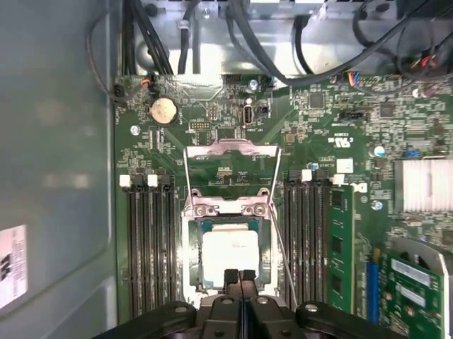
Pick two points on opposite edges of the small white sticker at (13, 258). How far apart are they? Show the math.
Actual size ≈ 3.0 cm
Edges: (13, 227), (13, 299)
Apparent size = 299 - 227 = 72 px
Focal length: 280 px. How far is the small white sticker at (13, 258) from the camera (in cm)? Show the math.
Distance = focal length · actual size / apparent size = 280 · 3.0 / 72 = 11.7 cm
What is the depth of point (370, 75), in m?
0.230
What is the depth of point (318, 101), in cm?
22.9
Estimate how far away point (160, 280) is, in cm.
22.4
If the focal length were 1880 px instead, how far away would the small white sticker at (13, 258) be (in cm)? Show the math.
Distance = focal length · actual size / apparent size = 1880 · 3.0 / 72 = 78.3 cm
